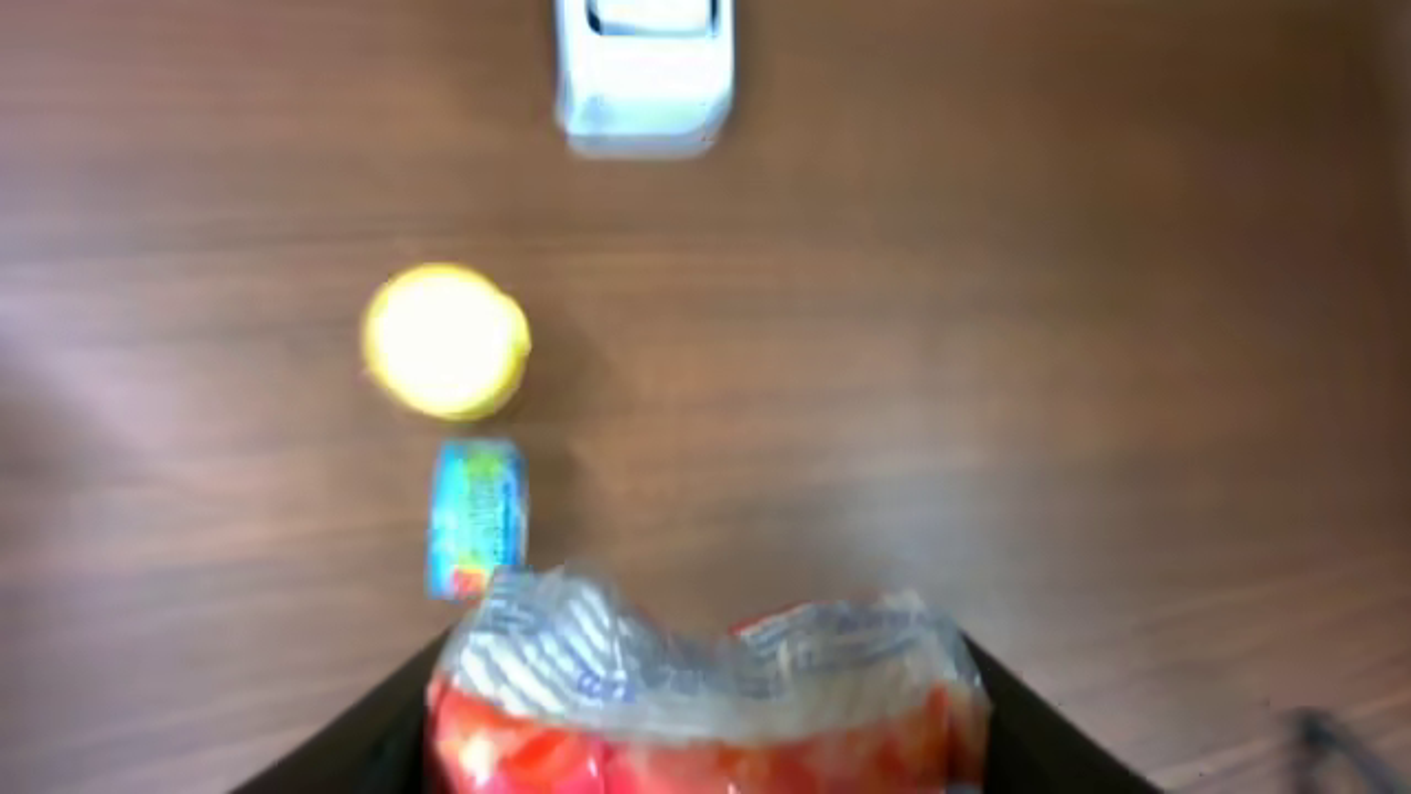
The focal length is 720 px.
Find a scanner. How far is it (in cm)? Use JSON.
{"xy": [642, 65], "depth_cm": 36.1}
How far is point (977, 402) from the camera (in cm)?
47.9
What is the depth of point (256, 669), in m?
0.330
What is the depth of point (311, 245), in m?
0.358
